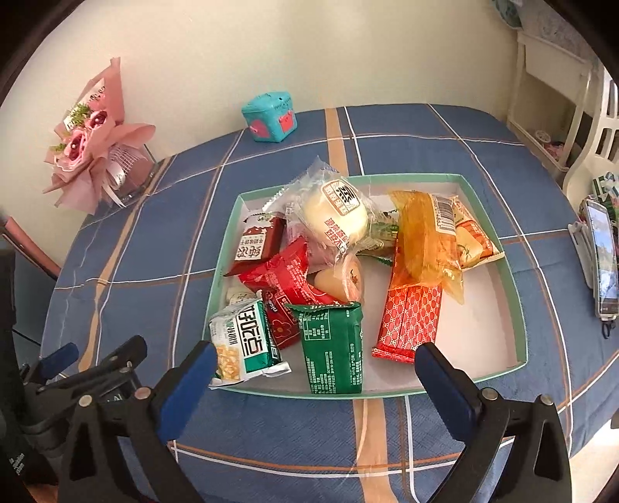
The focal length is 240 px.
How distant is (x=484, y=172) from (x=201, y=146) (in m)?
0.599

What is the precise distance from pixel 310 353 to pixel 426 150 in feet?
1.128

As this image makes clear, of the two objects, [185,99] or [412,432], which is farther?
[185,99]

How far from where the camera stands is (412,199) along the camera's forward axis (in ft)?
0.635

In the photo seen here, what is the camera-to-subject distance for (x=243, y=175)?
35.8 cm

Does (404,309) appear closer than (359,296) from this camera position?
Yes

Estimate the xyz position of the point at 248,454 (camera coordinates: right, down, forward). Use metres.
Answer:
(-0.058, 0.164, 0.162)

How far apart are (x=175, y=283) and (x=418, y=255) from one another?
28.8cm

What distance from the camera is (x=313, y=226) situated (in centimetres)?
18.7

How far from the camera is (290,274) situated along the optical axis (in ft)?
0.616

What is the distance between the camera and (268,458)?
6.23 inches

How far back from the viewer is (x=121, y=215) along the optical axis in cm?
42.3

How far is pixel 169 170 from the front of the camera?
1.512 feet

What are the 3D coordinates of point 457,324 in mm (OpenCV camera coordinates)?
(132, 48, 187)

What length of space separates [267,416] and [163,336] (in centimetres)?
16.3

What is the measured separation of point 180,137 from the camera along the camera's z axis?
46.7cm

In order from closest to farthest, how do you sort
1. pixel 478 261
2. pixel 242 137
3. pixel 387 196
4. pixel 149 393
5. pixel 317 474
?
1. pixel 149 393
2. pixel 317 474
3. pixel 478 261
4. pixel 387 196
5. pixel 242 137

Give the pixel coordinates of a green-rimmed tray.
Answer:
[487,316]
